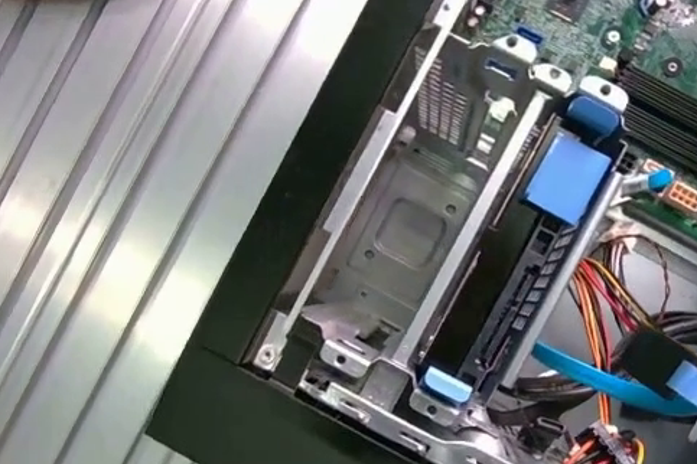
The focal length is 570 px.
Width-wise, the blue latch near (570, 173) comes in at 0.022 metres.
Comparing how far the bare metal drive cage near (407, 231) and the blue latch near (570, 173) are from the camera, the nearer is the blue latch.
